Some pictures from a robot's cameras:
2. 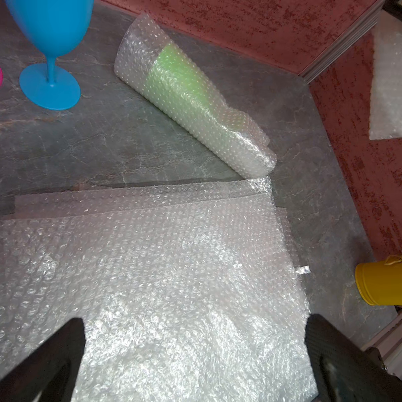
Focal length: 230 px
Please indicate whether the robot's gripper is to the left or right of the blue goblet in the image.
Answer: right
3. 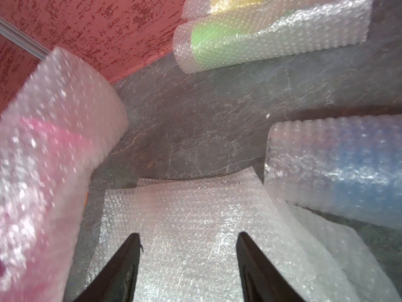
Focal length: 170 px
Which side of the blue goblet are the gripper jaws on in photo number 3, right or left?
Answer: left
